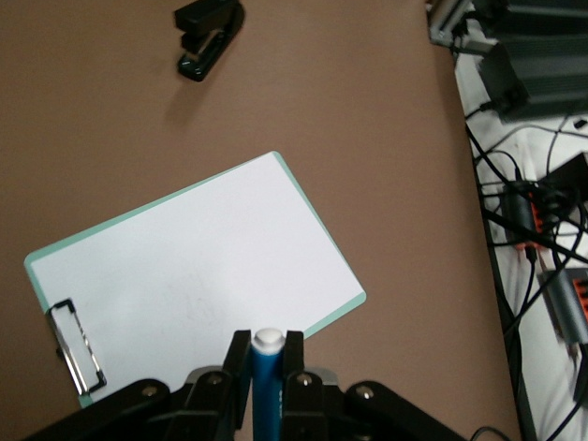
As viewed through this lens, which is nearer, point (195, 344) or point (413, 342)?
point (195, 344)

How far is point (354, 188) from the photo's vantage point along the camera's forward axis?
18.84 inches

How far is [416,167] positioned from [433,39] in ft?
0.833

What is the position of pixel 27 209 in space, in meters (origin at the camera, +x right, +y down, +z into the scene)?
(-0.293, -0.012, 0.396)

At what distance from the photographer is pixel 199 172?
1.467ft

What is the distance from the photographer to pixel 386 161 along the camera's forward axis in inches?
19.82

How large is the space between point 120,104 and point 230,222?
8.36 inches

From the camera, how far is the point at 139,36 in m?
0.503

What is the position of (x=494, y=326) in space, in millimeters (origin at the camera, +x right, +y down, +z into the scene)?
(250, 132, 447)

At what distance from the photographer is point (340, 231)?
1.487 ft

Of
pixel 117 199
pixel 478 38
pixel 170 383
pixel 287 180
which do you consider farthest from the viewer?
pixel 478 38

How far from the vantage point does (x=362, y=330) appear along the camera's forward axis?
1.361 ft

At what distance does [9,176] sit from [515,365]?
0.633m

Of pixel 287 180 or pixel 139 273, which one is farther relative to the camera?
pixel 287 180

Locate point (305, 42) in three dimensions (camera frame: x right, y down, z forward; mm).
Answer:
(18, -272, 553)

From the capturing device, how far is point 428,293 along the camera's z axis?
44.6cm

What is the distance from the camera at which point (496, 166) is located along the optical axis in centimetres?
53.6

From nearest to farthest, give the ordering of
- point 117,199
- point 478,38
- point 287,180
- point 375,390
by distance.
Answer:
point 375,390 < point 117,199 < point 287,180 < point 478,38

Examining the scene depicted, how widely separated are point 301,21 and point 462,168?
13.18 inches

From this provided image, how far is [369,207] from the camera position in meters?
0.473

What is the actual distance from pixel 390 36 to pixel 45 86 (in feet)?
1.667

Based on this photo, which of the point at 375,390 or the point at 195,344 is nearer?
the point at 375,390

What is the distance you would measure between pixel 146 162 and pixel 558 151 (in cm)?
61.2
